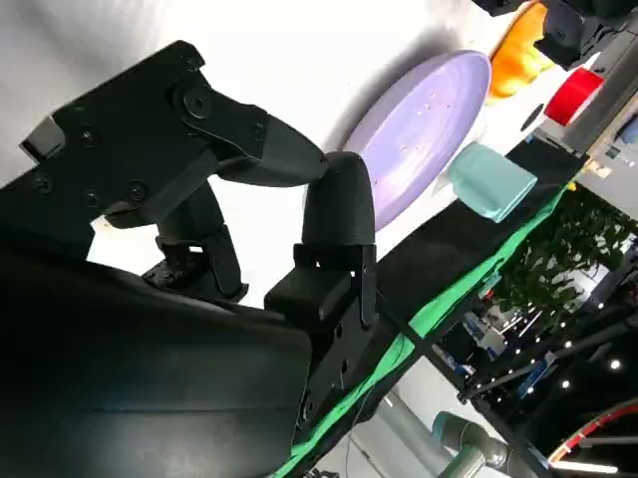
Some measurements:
Seen from the camera, the spot at column 410, row 203 lies at a depth of 43.0 cm.
The nearer to the camera, of the spot at column 632, row 196 and the plate located at column 419, row 130, is the plate located at column 419, row 130.
In the depth comparison of the spot at column 408, row 89 and the spot at column 588, row 333, the closer one is the spot at column 408, row 89.
The spot at column 295, row 65 has a depth from the camera of 20.2 cm.
The z-distance from the camera to the spot at column 416, row 136 is 38.0 cm.
The spot at column 408, row 195 lies at roughly 43.0 cm from the camera.
